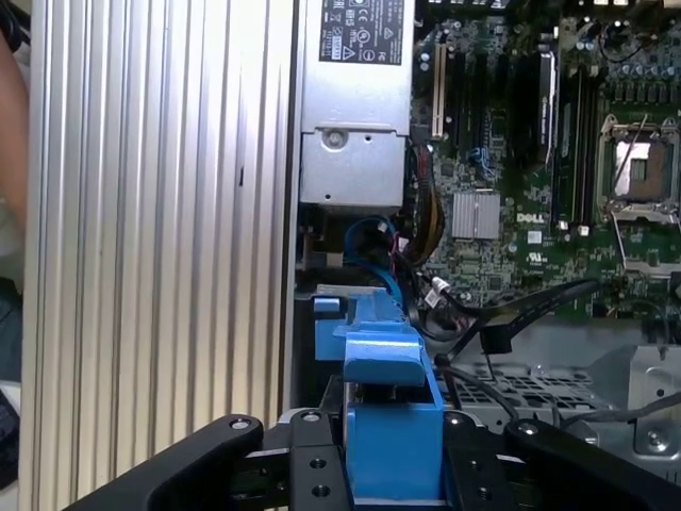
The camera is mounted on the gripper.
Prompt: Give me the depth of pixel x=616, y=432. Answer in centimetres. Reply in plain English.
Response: Pixel x=616, y=432 has a depth from the camera of 32.2 centimeters.

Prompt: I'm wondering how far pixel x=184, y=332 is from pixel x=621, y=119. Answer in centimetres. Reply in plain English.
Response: A straight line from pixel x=621, y=119 to pixel x=184, y=332 would be 47.0 centimeters long.

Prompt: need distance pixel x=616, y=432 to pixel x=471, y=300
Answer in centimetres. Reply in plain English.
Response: The distance from pixel x=616, y=432 to pixel x=471, y=300 is 15.2 centimeters.

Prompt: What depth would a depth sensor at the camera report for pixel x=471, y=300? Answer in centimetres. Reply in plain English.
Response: The distance from the camera to pixel x=471, y=300 comes out to 40.0 centimeters.

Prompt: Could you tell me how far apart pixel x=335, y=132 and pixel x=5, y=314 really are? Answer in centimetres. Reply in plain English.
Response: The 3D distance between pixel x=335, y=132 and pixel x=5, y=314 comes to 67.6 centimeters.

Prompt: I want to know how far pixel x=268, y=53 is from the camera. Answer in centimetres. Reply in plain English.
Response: Pixel x=268, y=53 sits 42.0 centimeters from the camera.

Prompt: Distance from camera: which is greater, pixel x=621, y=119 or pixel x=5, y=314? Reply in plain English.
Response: Comparing how far pixel x=621, y=119 and pixel x=5, y=314 are from the camera, the farther is pixel x=5, y=314.

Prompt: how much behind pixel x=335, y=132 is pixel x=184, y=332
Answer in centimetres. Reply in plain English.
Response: The distance from the camera to pixel x=184, y=332 exceeds that to pixel x=335, y=132 by 17.0 centimeters.

